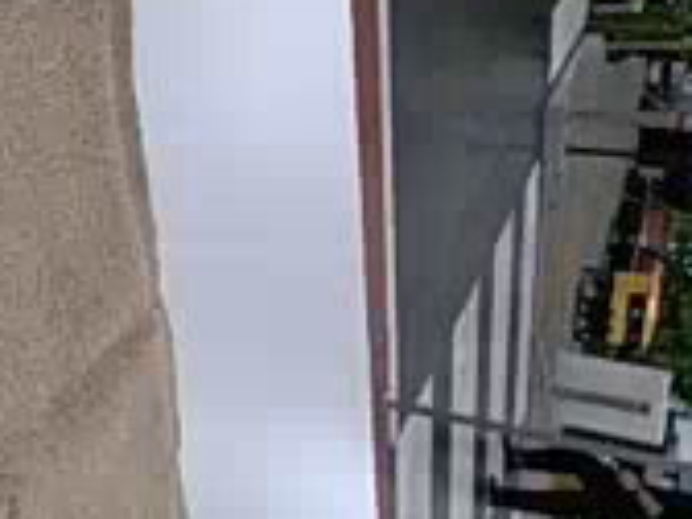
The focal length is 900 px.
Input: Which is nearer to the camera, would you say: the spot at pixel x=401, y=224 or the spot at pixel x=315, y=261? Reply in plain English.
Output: The spot at pixel x=315, y=261 is in front.
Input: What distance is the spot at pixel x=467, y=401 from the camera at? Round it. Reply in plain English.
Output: Depth: 5.4 m.
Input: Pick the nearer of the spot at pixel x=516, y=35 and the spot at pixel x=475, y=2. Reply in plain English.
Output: the spot at pixel x=475, y=2
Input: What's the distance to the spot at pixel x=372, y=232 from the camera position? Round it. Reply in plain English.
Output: I'd say 3.3 m.
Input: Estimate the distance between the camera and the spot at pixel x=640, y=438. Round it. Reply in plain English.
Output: Approximately 7.8 m.
